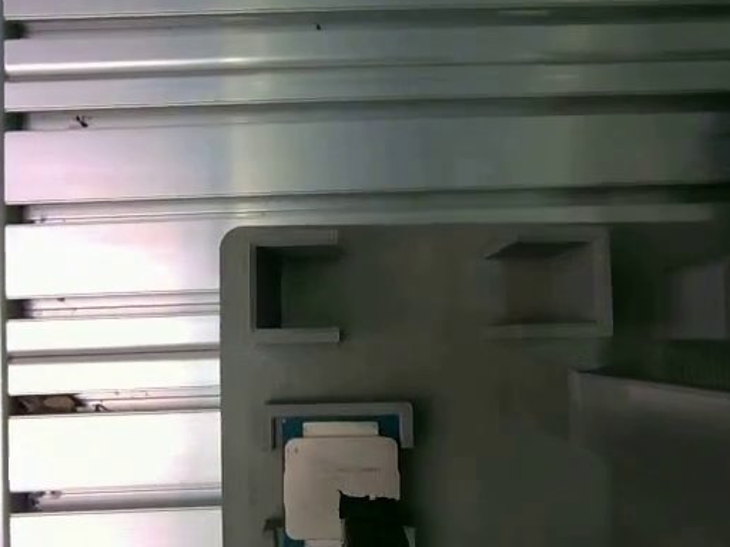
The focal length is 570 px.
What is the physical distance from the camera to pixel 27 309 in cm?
22.9

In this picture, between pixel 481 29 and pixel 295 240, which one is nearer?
pixel 295 240

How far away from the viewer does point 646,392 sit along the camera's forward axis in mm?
180

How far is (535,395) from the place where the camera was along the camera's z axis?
0.229m

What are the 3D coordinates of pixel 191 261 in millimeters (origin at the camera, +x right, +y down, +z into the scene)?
(-72, -5, 232)

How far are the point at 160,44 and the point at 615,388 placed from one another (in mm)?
226

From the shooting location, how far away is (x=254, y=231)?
0.635 feet

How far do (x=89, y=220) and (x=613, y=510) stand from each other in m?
0.247

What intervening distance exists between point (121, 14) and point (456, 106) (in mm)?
148

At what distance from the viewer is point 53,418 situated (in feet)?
0.730

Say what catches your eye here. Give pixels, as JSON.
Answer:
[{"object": "cpu", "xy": [337, 485]}]

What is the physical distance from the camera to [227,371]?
0.222 metres

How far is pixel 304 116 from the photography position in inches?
9.57

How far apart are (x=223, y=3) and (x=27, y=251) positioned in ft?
0.439

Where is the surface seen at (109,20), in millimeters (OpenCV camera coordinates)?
(-110, -108, 241)

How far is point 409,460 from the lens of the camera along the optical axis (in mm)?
224

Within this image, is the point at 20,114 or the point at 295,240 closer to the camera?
the point at 295,240
